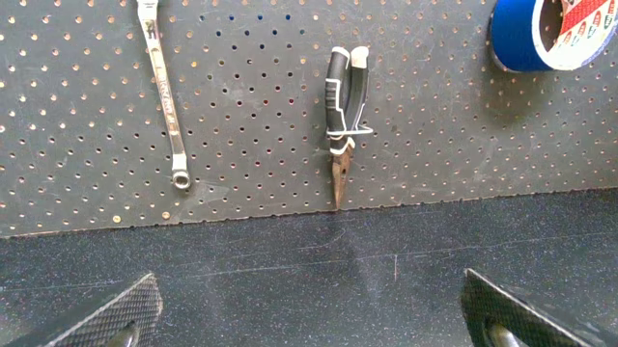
Query: Straight-line distance, gripper fingertips to the tape roll at (533, 47) in cm? Format: JSON
Result: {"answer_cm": 32.0}
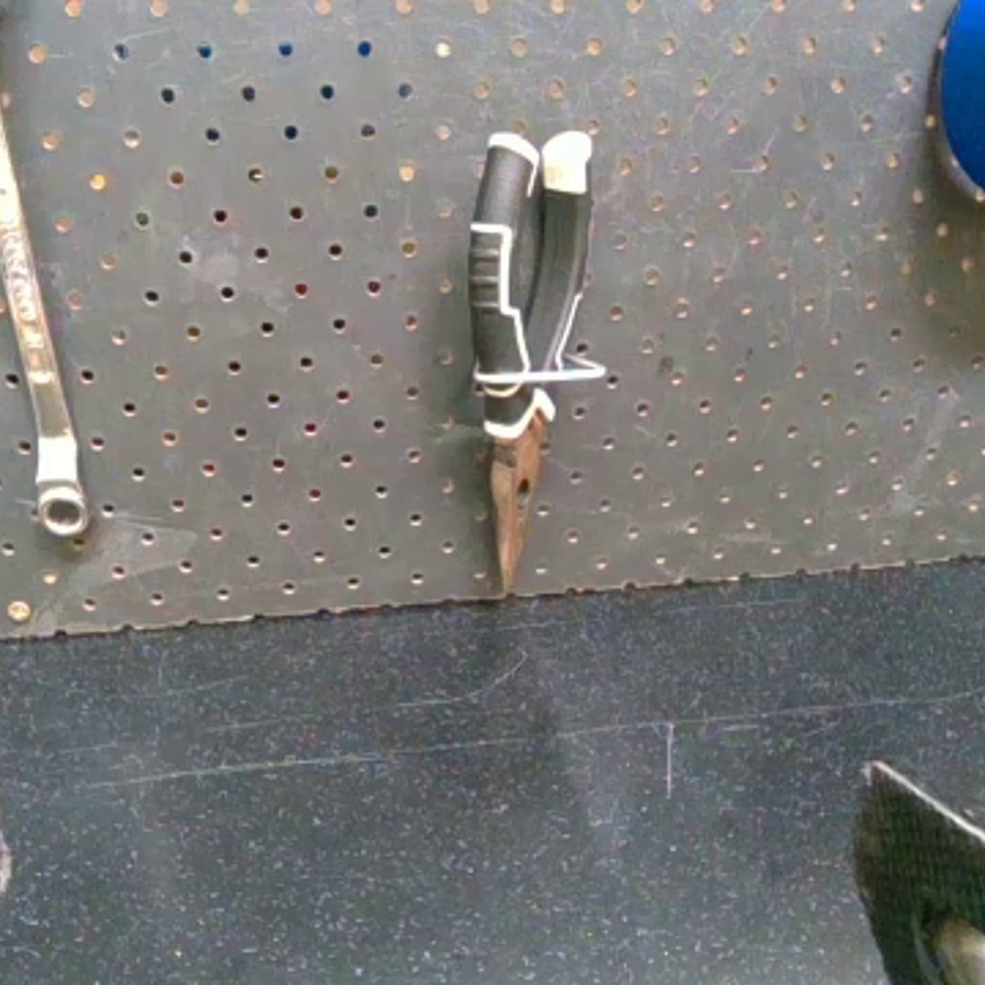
Query: Straight-line distance, gripper fingertips to the pegboard at (931, 378) in cm? Format: JSON
Result: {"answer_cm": 35.0}
